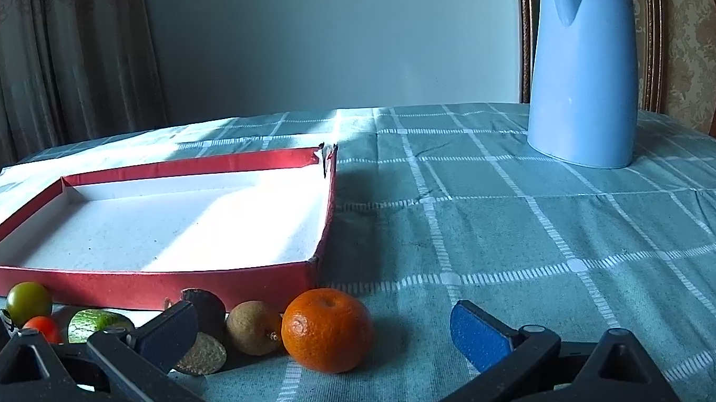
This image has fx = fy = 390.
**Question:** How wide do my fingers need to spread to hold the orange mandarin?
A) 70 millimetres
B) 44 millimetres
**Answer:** B

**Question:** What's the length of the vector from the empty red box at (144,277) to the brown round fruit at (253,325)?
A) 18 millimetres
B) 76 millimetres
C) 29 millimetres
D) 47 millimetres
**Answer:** B

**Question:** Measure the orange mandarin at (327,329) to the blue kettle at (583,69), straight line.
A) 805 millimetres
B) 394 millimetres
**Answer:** B

